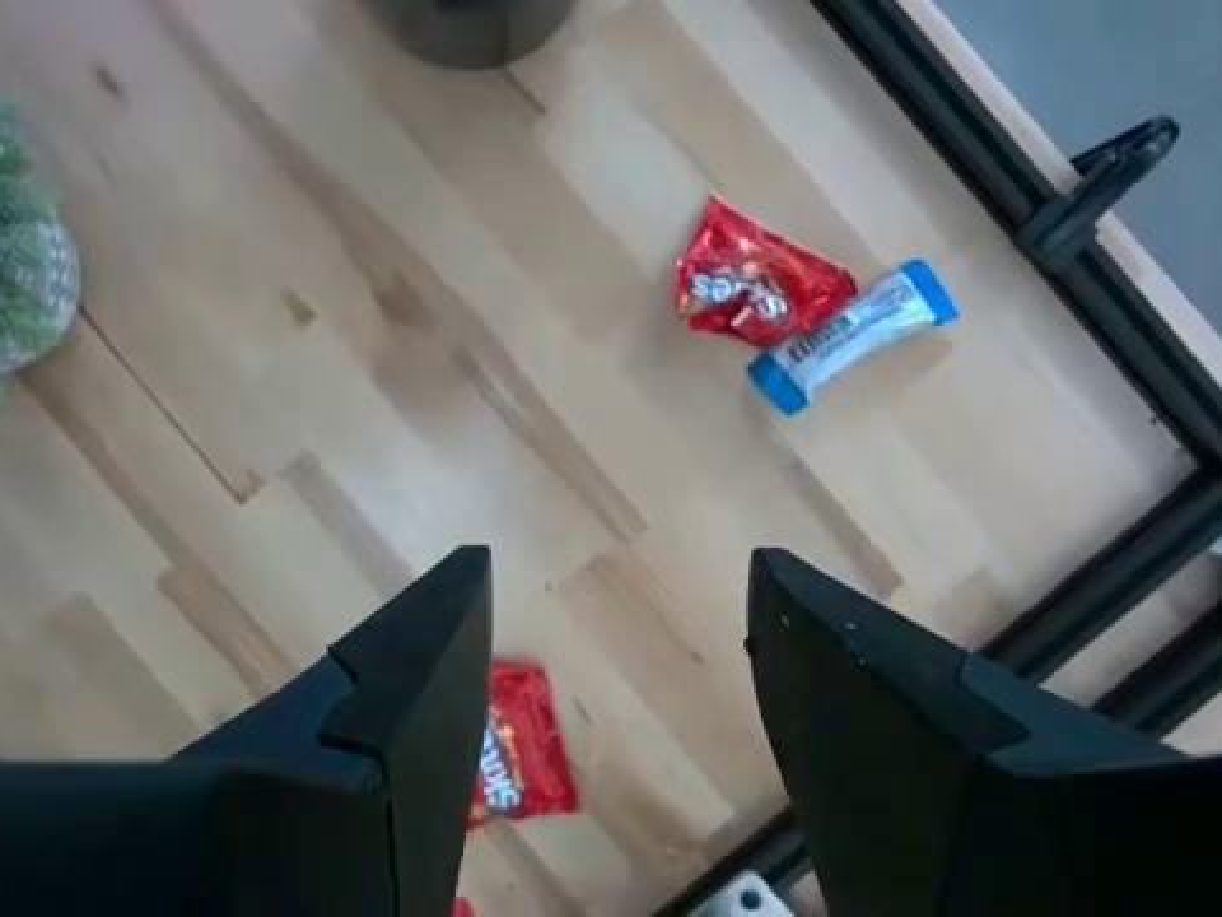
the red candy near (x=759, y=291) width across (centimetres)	6.9
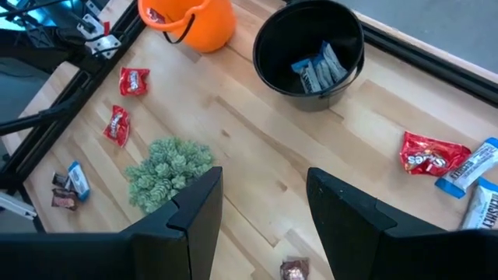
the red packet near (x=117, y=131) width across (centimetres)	4.5
